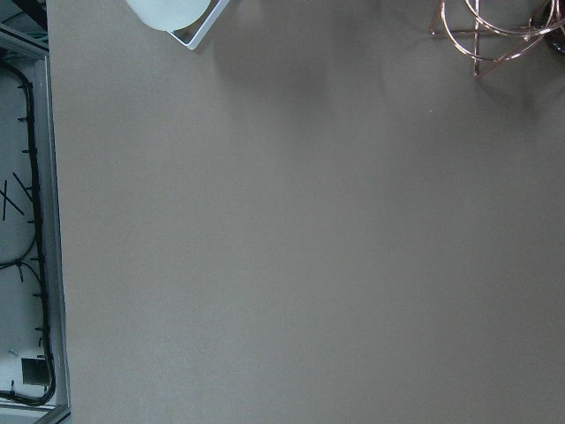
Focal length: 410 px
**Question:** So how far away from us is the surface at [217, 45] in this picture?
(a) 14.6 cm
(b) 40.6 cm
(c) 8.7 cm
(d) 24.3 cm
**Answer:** b

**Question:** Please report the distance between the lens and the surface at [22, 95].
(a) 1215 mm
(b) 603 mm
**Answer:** a

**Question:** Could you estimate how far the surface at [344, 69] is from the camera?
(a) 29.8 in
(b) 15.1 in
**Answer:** b

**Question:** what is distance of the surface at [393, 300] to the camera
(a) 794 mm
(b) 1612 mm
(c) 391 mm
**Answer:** c

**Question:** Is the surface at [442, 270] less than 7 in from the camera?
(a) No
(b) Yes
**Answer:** a

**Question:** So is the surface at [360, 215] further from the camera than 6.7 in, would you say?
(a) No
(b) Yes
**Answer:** b

